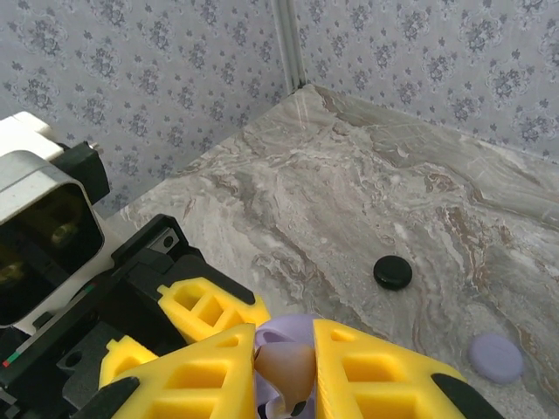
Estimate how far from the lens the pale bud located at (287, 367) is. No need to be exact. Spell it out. Eight centimetres.
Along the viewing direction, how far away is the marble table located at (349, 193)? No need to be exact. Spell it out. Fifty-eight centimetres.
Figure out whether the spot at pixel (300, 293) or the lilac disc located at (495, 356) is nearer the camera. The lilac disc located at (495, 356).
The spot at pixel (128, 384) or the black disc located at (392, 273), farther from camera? The black disc located at (392, 273).
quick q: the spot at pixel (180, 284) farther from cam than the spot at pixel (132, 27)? No.
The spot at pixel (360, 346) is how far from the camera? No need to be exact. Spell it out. Eight centimetres.
